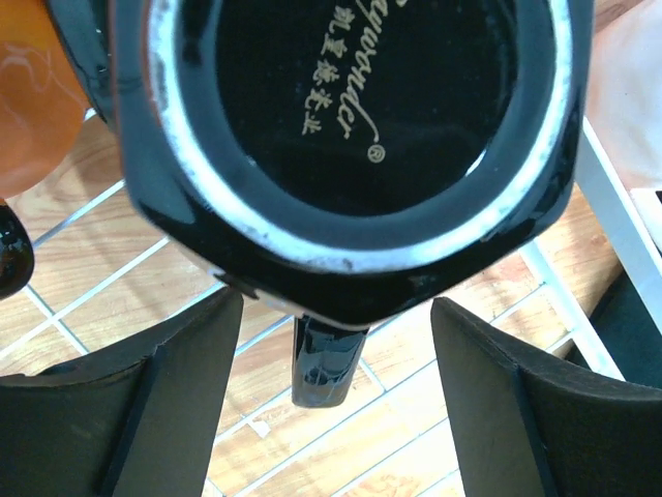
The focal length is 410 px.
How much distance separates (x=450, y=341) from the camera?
12.6cm

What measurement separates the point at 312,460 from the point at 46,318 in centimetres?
15.6

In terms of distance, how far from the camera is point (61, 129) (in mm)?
135

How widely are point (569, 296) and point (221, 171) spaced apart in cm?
16.4

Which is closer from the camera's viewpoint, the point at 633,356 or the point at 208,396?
the point at 208,396

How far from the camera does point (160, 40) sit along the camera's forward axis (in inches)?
1.54

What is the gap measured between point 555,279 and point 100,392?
16.1 centimetres

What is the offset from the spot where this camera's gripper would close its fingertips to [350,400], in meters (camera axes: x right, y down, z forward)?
(0.008, 0.062, 0.070)

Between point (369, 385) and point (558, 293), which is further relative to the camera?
point (369, 385)

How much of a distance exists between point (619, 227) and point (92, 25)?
13.5 centimetres

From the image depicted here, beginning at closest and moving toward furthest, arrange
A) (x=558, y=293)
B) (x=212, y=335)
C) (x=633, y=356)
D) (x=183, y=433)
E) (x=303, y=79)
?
(x=303, y=79) → (x=183, y=433) → (x=212, y=335) → (x=558, y=293) → (x=633, y=356)

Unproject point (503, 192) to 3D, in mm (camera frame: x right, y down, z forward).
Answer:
(19, -7, 45)

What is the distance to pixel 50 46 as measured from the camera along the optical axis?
4.85 inches

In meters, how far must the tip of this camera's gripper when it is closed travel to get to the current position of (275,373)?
0.08

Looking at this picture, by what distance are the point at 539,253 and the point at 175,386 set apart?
0.14m

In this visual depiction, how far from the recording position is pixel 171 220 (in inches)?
1.80

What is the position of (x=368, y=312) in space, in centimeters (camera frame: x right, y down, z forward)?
(0.4, 0.7, 4.9)

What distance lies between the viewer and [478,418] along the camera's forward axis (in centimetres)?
10.0

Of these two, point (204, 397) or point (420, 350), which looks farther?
point (420, 350)

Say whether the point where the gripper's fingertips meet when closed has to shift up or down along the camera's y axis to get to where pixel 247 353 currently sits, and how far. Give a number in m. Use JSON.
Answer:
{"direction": "down", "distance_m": 0.034}

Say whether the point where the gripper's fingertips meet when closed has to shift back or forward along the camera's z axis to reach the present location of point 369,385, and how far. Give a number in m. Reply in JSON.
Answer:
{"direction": "forward", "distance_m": 0.070}

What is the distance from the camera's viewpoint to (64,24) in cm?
8.2

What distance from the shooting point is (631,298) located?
20.8cm

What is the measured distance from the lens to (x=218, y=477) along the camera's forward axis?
21.8 cm

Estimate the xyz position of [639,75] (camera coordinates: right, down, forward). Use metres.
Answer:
(0.115, -0.067, 0.152)

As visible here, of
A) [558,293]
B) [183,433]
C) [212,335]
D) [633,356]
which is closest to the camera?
[183,433]

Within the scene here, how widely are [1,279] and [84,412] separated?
94 mm
